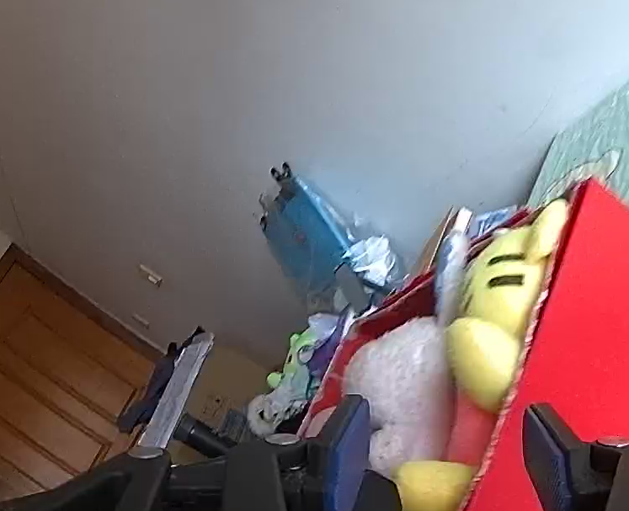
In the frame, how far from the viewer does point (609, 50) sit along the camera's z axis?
0.62m

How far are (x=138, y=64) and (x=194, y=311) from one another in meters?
1.06

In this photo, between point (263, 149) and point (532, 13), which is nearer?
point (532, 13)

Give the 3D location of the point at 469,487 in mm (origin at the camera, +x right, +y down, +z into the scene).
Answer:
(53, 83, 210)

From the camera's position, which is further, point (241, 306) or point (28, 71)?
point (241, 306)

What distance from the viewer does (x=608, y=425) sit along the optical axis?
22.6cm

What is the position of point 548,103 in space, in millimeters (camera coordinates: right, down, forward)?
(285, -190, 726)

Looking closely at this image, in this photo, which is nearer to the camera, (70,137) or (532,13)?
(532,13)

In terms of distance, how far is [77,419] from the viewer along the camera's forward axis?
8.398 feet

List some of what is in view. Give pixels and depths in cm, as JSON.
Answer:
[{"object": "red box", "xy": [621, 387], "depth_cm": 23.5}]

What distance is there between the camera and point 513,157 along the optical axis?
2.710 feet

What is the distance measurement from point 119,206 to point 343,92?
0.95 meters

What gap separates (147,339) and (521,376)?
2653 mm

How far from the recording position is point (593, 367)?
0.764ft

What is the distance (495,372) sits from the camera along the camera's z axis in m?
0.23

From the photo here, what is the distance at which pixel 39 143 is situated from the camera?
1602mm

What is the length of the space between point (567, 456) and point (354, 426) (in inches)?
1.69

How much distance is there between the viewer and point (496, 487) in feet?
0.66
